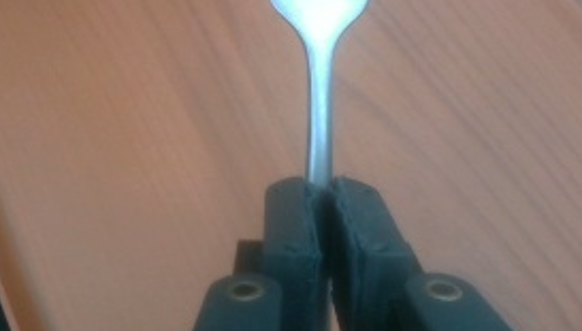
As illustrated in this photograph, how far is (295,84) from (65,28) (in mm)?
112

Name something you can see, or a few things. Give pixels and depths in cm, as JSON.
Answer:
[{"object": "narrow fork", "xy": [318, 86], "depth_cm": 10.4}]

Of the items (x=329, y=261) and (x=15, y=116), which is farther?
(x=15, y=116)

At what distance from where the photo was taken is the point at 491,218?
0.582 ft

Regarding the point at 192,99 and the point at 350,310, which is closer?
the point at 350,310

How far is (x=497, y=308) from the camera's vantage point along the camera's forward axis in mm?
166

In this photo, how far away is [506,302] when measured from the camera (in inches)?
6.58

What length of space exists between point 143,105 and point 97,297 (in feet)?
0.27

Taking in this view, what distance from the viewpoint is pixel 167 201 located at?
188mm

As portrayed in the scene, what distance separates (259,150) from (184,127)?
3.4 cm

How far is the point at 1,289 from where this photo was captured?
6.85 inches

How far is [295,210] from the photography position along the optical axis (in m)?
0.09

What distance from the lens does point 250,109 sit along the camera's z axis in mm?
197

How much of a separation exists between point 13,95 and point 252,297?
0.19 meters

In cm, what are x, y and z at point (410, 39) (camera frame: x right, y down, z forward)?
(5.1, -5.4, 20.2)

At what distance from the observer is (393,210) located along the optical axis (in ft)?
0.59

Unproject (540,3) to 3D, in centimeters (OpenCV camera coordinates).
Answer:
(10.7, -6.9, 20.4)

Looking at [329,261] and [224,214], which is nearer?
[329,261]
